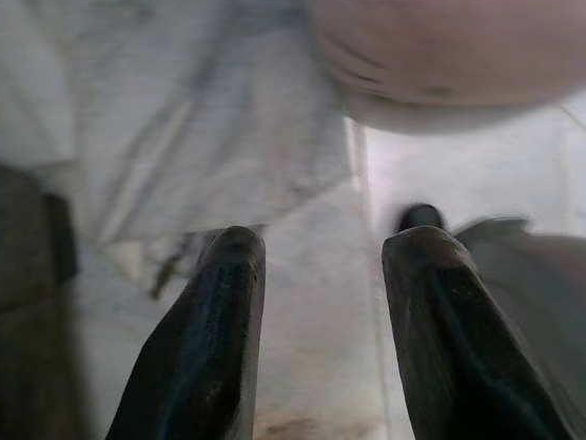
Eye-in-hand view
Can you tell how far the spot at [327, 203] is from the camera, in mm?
625
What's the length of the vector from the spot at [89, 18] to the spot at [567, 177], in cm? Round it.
82
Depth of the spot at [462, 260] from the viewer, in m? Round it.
0.08
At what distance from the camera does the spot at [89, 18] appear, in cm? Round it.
75
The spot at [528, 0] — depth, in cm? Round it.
32
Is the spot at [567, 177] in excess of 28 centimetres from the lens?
yes
